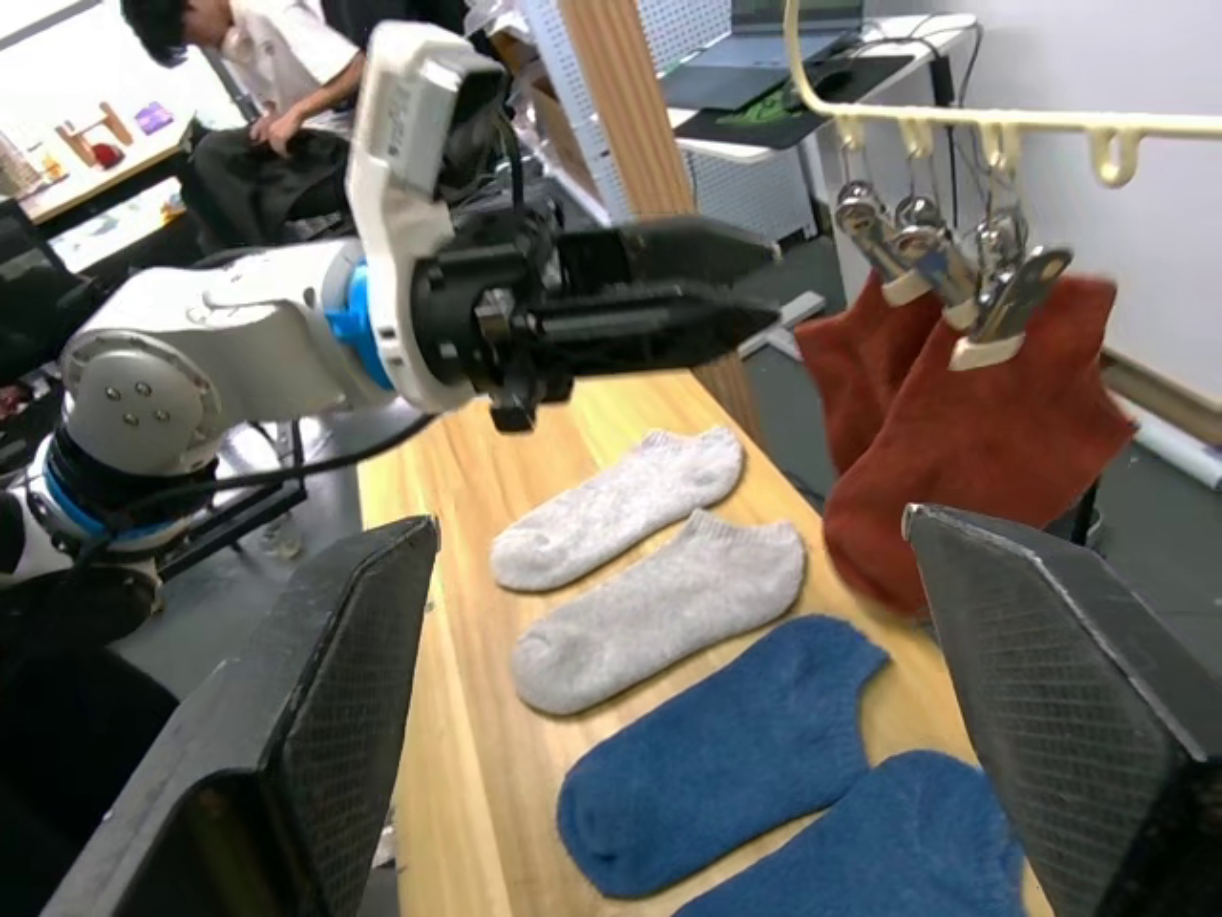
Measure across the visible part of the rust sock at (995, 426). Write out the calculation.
Physical span ≈ 18.0 cm
Edge pixels: (856, 587), (1114, 290)
Span in the image = sqrt((1114 - 856)^2 + (587 - 290)^2) = 393 px
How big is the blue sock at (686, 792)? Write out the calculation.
Physical span ≈ 17.1 cm
Edge pixels: (577, 864), (880, 665)
Span in the image = sqrt((880 - 577)^2 + (864 - 665)^2) = 363 px
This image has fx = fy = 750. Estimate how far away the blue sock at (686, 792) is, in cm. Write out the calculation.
Distance = focal length * physical span / span in the image = 750 * 17.1 / 363 = 35.3 cm
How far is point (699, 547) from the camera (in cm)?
45.3
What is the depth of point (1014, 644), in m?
0.08
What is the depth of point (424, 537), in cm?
10.1
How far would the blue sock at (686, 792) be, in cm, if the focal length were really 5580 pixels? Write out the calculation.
Distance = focal length * physical span / span in the image = 5580 * 17.1 / 363 = 262.9 cm
